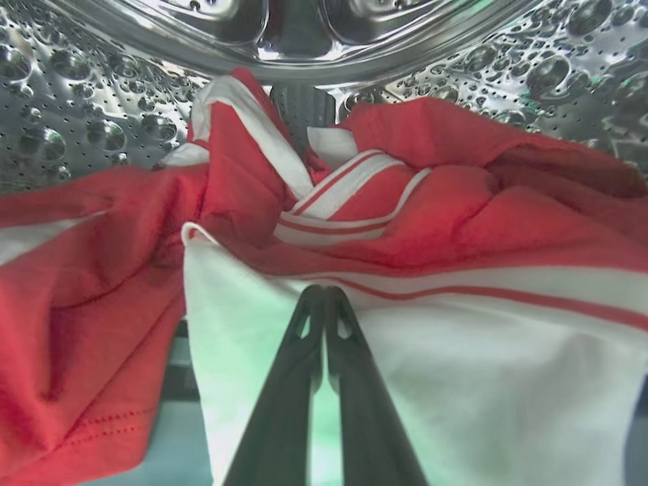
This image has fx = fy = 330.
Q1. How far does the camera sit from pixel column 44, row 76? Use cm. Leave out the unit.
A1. 23.0

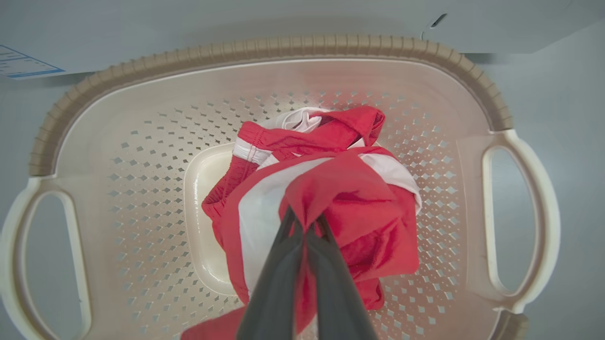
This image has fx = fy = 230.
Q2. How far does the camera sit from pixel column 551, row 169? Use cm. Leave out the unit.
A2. 39.6

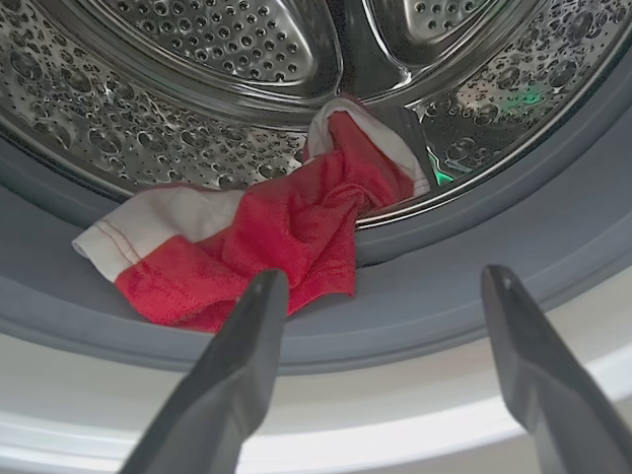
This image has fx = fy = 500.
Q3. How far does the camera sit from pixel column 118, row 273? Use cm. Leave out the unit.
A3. 22.0

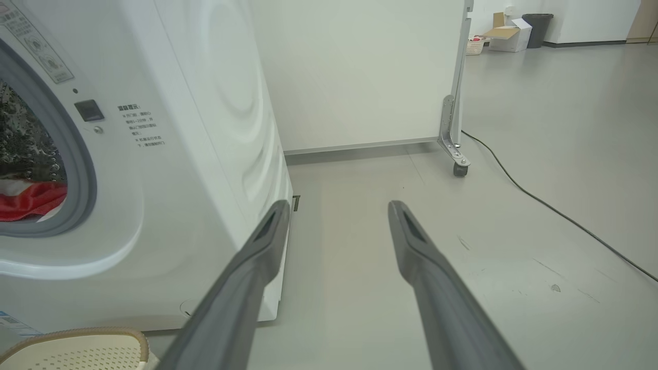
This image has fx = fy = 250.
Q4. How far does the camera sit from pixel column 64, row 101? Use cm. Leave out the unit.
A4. 25.9

